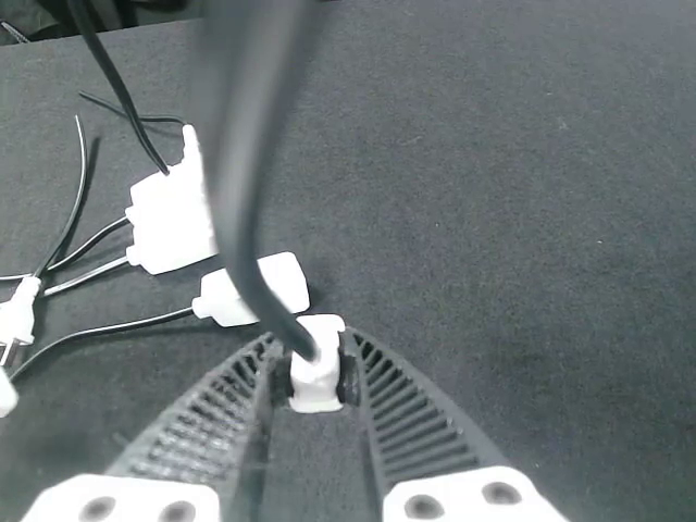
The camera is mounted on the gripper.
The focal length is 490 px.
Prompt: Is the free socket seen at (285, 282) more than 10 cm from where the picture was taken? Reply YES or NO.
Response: YES

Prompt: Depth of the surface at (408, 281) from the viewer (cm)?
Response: It's about 24.5 cm away.

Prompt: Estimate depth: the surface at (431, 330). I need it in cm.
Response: That's 23.2 cm.

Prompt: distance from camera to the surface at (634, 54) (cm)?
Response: It's 29.4 cm away.

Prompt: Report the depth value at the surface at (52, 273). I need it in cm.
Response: Its depth is about 27.3 cm.

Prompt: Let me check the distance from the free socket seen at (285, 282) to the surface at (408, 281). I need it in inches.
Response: My estimate is 2.4 in.

